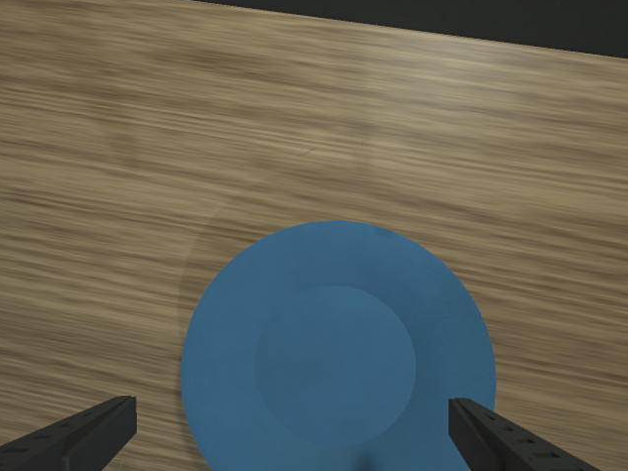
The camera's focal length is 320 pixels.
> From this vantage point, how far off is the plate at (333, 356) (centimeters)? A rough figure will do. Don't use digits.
sixteen centimetres
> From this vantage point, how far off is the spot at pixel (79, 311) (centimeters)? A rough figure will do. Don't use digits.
seventeen centimetres
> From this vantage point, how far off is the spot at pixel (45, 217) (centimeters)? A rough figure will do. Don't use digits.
seventeen centimetres
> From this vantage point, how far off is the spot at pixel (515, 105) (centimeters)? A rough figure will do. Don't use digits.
sixteen centimetres
